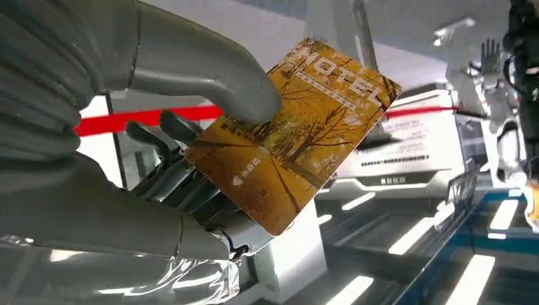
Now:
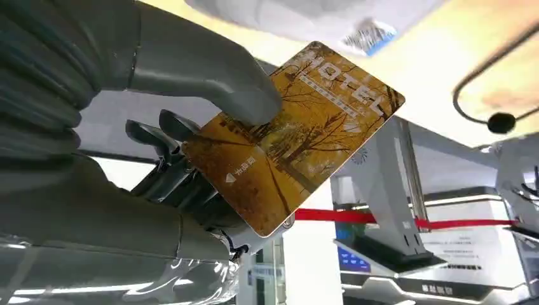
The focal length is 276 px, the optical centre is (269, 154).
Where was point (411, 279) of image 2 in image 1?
[372, 176]
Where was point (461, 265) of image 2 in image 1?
[413, 156]
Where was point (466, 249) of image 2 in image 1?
[417, 142]
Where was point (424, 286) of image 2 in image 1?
[382, 180]
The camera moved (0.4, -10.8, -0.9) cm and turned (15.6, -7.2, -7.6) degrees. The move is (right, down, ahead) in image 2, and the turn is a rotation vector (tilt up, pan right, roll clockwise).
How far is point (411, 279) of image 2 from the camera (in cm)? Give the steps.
Same point in image 1: (372, 176)
Lens distortion: small
Without the rotation = (372, 176) rotated by (-15.6, 7.2, 7.6) degrees = (413, 277)
Parallax in x = 413 − 411 = 2 px, too small to triangulate
Depth ≈ 719.6 cm
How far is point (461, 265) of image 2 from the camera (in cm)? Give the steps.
Same point in image 1: (413, 156)
Lens distortion: small
Without the rotation = (413, 156) rotated by (-15.6, 7.2, 7.6) degrees = (463, 261)
Parallax in y = 261 − 265 = -4 px, too small to triangulate
Depth ≈ 644.5 cm
